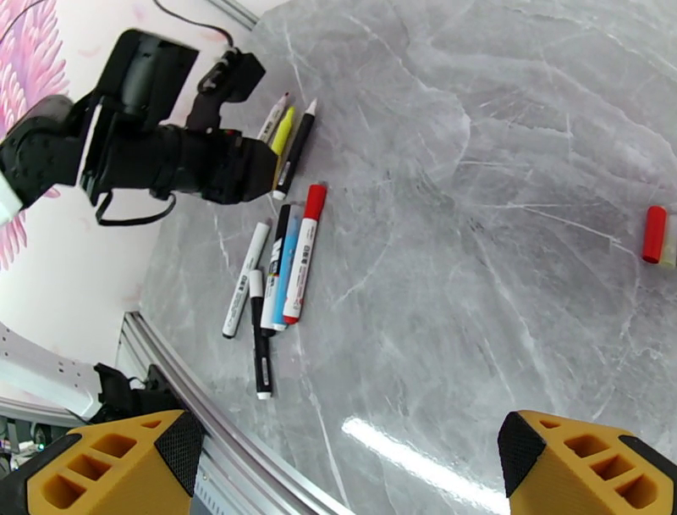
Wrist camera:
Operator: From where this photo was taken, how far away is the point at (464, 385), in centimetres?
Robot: Its depth is about 24.7 centimetres.
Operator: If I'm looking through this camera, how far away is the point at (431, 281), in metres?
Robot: I'd estimate 0.285 metres.
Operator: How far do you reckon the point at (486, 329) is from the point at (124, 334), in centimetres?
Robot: The distance is about 71.4 centimetres.
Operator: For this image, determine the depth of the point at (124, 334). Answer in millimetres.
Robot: Maybe 646 millimetres.
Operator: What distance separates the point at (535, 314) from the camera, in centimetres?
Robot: The camera is 22.8 centimetres from the point at (535, 314).
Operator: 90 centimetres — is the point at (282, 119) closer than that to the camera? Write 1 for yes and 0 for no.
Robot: 1
